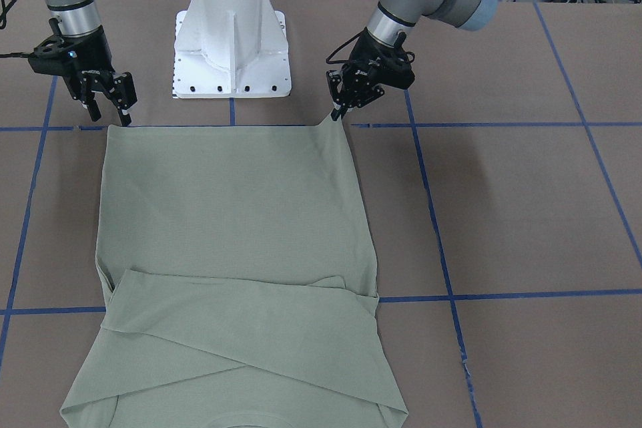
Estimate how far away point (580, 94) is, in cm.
108.0
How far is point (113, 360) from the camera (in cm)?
77.1
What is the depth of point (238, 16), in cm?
92.3
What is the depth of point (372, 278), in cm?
85.5
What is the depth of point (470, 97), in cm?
106.4
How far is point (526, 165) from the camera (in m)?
0.99
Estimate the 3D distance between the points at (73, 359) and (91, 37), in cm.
54.0
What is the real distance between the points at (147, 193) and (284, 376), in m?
0.44
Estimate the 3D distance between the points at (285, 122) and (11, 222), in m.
0.59
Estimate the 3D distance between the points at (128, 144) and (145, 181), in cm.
10.2
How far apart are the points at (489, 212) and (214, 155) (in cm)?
57.3
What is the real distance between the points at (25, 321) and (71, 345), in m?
0.10
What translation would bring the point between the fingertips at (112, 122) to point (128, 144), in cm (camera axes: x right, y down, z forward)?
1.6, 3.2, 5.1
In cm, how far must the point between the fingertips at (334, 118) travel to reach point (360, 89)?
8.6
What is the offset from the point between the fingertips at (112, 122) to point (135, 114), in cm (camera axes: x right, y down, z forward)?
1.8, -4.2, 9.4
